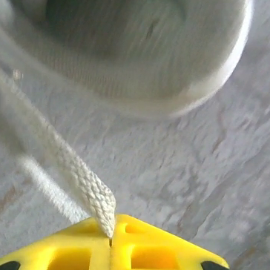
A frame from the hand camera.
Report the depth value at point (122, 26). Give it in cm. Looks like 16.6 cm.
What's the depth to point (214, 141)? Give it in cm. It's 18.5 cm away.
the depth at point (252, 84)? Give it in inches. Approximately 7.0 in.
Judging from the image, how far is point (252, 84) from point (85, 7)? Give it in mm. My estimate is 110 mm.
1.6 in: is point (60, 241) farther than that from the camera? Yes.
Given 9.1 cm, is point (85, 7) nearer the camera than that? No.
